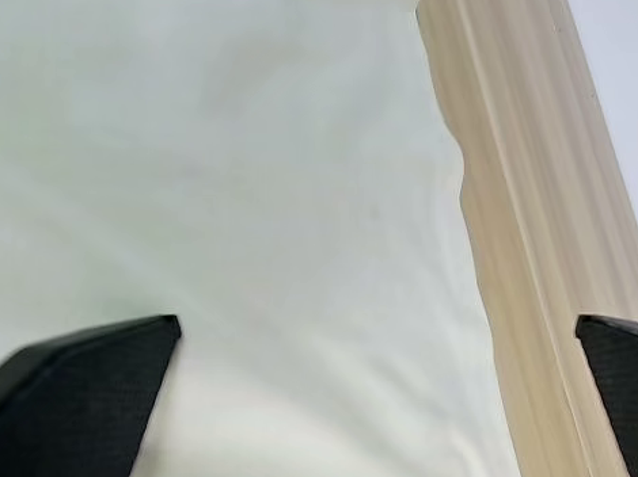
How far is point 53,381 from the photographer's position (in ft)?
0.198

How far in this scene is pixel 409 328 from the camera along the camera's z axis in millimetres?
161

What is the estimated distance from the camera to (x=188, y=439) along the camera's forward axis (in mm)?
91

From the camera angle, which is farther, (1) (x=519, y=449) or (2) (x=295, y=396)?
(1) (x=519, y=449)

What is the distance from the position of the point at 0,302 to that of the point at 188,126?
65mm

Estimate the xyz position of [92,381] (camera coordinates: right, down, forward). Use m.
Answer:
(-0.037, 0.024, 0.068)

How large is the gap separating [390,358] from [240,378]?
64 millimetres

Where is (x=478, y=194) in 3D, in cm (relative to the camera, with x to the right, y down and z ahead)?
(10.3, -2.8, 26.8)

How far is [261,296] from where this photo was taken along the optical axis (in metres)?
0.118

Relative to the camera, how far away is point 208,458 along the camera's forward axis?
92mm

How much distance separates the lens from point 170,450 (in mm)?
88

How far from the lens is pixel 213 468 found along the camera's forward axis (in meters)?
0.092

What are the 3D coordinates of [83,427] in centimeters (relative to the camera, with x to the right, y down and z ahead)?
(-3.8, 3.1, 6.5)

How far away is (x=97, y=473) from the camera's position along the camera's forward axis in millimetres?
67

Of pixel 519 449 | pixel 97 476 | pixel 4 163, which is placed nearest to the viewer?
pixel 97 476

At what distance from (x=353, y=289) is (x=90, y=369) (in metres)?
0.093

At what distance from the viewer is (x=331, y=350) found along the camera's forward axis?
0.421 feet

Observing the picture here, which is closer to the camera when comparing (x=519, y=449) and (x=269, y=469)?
(x=269, y=469)

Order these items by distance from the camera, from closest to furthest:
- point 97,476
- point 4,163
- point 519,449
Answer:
1. point 97,476
2. point 4,163
3. point 519,449

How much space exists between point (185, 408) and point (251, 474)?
0.024m

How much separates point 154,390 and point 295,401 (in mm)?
44

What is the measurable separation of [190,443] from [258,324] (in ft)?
0.115

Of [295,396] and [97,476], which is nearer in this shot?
[97,476]
